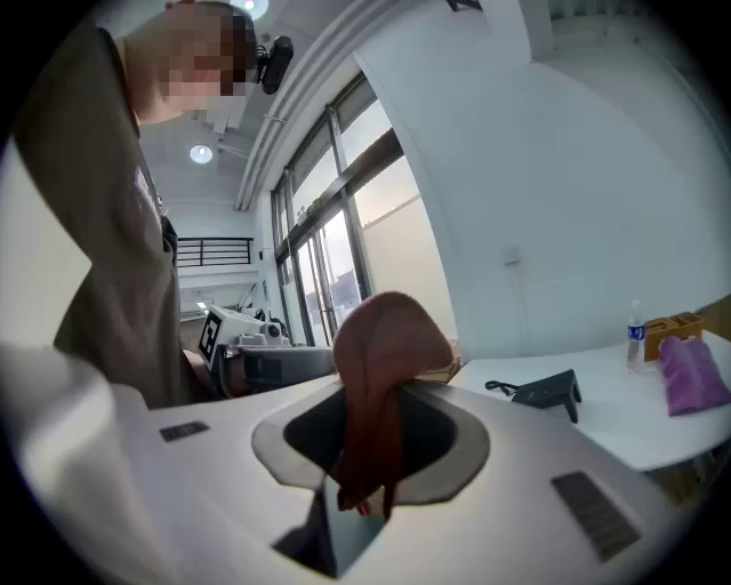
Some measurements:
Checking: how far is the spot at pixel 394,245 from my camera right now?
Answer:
1.6 meters
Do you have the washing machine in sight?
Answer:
no
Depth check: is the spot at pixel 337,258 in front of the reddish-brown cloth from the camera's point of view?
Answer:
no
